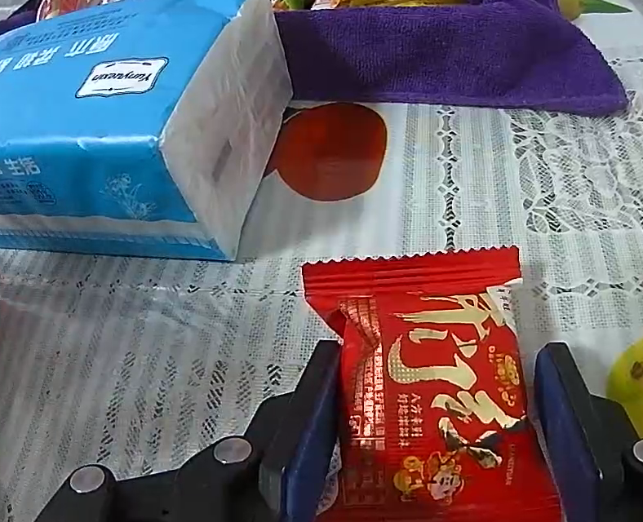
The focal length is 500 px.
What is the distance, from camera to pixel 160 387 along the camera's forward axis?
135 millimetres

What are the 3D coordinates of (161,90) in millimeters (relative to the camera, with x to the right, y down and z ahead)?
(-43, -42, 120)

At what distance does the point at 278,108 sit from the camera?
0.609 ft

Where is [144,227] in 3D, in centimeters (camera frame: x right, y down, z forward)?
(-5.4, -0.9, 14.4)

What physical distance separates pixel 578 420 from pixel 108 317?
0.137m

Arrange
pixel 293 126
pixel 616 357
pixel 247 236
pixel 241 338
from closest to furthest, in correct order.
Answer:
pixel 616 357 → pixel 241 338 → pixel 247 236 → pixel 293 126

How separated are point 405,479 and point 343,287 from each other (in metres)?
0.046

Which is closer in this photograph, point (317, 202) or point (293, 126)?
point (317, 202)

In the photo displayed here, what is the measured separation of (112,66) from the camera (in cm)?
13.1

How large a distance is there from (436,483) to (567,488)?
27 millimetres

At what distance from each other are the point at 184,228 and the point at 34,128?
56 millimetres

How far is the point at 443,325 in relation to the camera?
107 mm

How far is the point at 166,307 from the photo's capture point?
15.1 centimetres

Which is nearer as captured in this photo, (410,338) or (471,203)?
(410,338)

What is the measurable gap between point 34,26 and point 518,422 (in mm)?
222

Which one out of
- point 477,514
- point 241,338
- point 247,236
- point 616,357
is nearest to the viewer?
point 477,514

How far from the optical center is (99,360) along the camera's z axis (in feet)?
0.472

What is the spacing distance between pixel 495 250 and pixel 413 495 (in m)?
0.063

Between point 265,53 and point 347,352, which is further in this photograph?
point 265,53

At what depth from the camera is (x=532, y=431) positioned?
0.304ft

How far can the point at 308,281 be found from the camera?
4.73 inches

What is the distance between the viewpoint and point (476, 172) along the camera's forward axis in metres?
0.159

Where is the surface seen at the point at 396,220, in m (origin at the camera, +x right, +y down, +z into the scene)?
(0.023, -0.012, 0.154)
